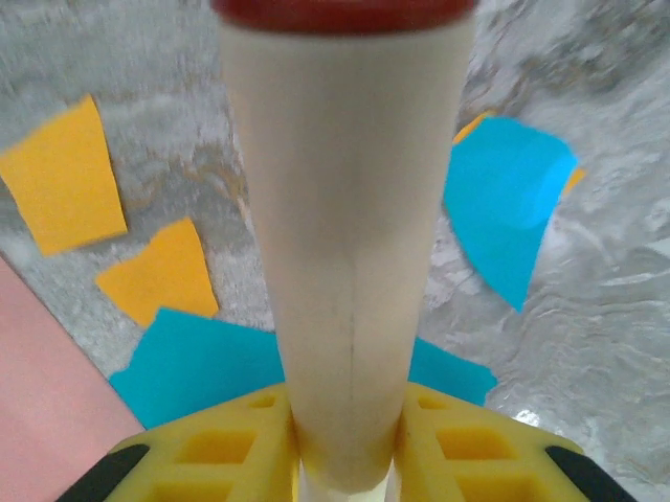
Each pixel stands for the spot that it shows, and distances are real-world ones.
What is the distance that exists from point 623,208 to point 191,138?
0.669 ft

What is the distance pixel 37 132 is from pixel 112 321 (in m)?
0.092

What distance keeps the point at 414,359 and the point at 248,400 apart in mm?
117

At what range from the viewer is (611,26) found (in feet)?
0.655

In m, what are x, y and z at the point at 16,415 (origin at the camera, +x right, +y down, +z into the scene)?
(-0.137, 0.069, 0.171)

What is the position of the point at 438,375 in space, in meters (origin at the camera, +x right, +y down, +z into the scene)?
(0.043, 0.055, 0.182)

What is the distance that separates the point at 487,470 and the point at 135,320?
0.162 meters

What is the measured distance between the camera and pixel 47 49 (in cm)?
18.5

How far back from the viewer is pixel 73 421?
0.566 ft

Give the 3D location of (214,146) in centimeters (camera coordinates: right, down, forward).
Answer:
(-5.7, -4.7, 18.5)

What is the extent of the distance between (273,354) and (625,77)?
8.38 inches

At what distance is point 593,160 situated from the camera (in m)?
0.194

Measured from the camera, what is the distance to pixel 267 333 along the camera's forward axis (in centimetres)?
17.9

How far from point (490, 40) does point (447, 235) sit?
0.098 metres

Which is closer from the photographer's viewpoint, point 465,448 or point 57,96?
point 465,448

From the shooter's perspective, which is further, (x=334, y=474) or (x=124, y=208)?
(x=124, y=208)

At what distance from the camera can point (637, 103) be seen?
0.647 ft

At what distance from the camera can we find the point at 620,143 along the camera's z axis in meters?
0.195

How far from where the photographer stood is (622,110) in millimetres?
196

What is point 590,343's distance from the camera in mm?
187

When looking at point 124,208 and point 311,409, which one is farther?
point 124,208
